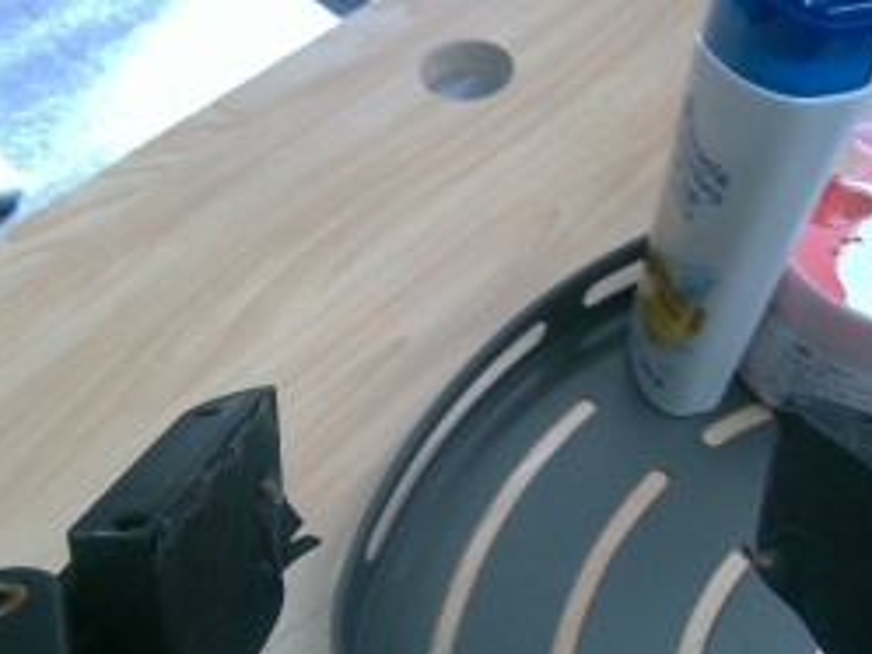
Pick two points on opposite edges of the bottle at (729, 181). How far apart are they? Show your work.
True size ≈ 4.1 cm
Endpoints: (672, 156), (807, 215)
Apparent size = sqrt((807 - 672)^2 + (215 - 156)^2) = 147 px
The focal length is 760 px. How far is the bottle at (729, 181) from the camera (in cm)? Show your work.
Distance = focal length * true size / apparent size = 760 * 4.1 / 147 = 21.2 cm
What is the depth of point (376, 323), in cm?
32.9
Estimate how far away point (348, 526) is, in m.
0.285
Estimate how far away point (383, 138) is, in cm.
38.4
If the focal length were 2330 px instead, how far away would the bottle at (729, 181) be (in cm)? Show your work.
Distance = focal length * true size / apparent size = 2330 * 4.1 / 147 = 65.0 cm
